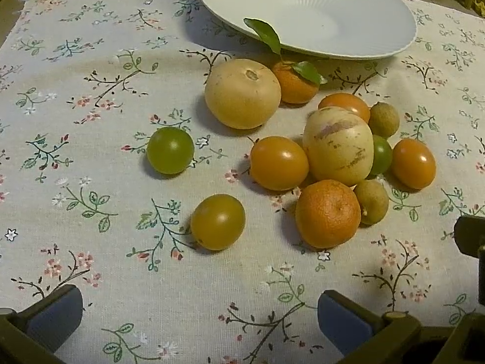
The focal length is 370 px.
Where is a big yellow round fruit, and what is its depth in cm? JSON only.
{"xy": [241, 92], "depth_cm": 22.8}
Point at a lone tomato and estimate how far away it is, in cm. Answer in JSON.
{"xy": [216, 223], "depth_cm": 19.4}
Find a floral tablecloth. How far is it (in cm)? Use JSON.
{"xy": [63, 175], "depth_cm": 23.7}
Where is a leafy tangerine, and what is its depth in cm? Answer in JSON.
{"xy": [294, 83], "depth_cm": 25.0}
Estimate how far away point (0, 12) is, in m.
1.019
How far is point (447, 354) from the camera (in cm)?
6.4
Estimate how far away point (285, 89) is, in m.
0.254
